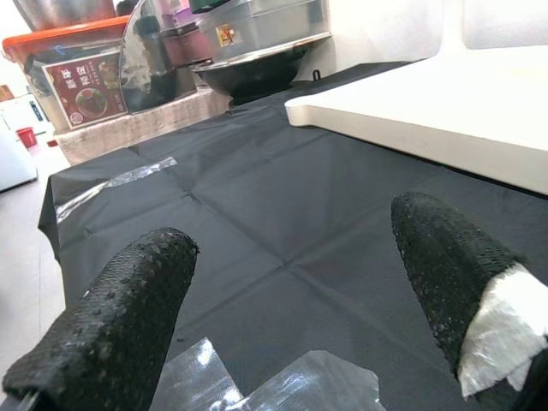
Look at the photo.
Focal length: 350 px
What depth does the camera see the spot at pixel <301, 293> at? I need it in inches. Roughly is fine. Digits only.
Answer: 8
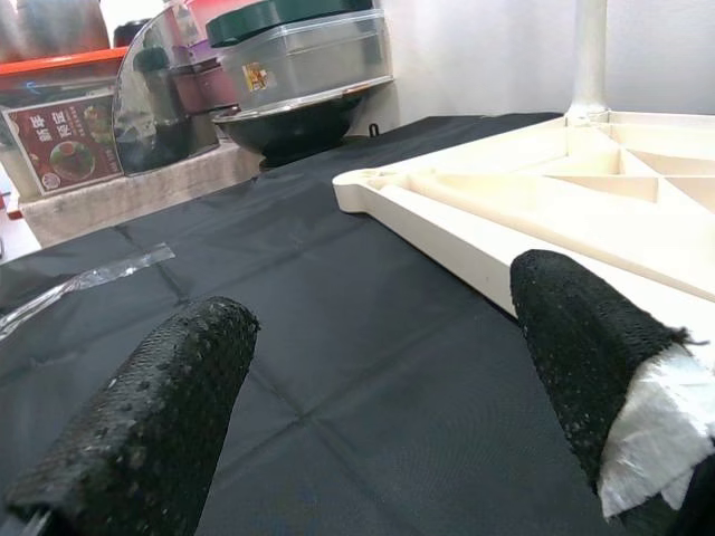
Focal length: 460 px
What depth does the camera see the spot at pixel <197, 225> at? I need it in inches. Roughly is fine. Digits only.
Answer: 22
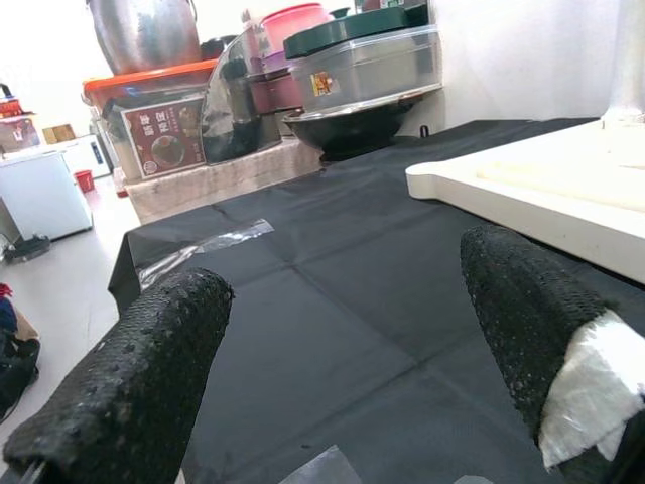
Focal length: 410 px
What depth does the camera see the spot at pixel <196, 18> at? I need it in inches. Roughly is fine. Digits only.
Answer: 48
